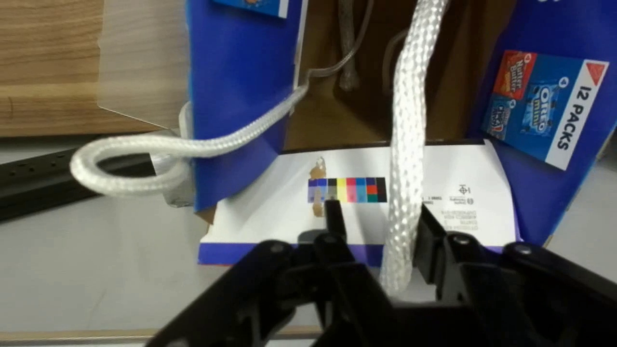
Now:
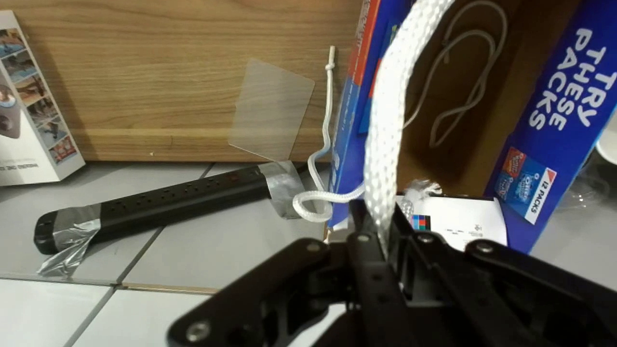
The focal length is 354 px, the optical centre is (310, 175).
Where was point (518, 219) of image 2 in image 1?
[532, 166]
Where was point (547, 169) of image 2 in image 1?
[587, 63]
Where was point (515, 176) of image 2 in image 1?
[518, 96]
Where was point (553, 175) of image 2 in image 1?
[601, 70]
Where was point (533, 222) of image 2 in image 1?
[564, 167]
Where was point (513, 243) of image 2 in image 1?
[525, 210]
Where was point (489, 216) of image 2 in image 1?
[481, 170]
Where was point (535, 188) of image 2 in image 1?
[562, 105]
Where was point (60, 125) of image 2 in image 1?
out of view
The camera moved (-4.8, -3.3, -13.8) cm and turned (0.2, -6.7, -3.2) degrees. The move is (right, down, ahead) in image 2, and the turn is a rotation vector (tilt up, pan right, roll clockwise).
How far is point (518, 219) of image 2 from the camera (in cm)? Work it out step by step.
Match in image 1: (532, 166)
Lens distortion: small
Without the rotation = (532, 166) rotated by (-0.2, 6.7, 3.2) degrees = (595, 181)
Shift in x = 595 − 518 = 77 px
Pixels from centre = 595 − 310 = 285 px
Depth = (focal length × move right − pixels from centre × move ahead) ÷ shift = (354 × (-4.8) − 285 × (-13.8)) ÷ 77 = (-1699.2 − (-3933)) ÷ 77 = 2233.8 ÷ 77 = 29.0 cm
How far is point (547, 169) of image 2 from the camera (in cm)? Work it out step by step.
Match in image 1: (587, 63)
Lens distortion: small
Without the rotation = (587, 63) rotated by (-0.2, 6.7, 3.2) degrees = (667, 71)
Shift in x = 667 − 547 = 120 px
Pixels from centre = 667 − 310 = 357 px
Depth = (focal length × move right − pixels from centre × move ahead) ÷ shift = (354 × (-4.8) − 357 × (-13.8)) ÷ 120 = (-1699.2 − (-4926.6)) ÷ 120 = 3227.4 ÷ 120 = 26.9 cm
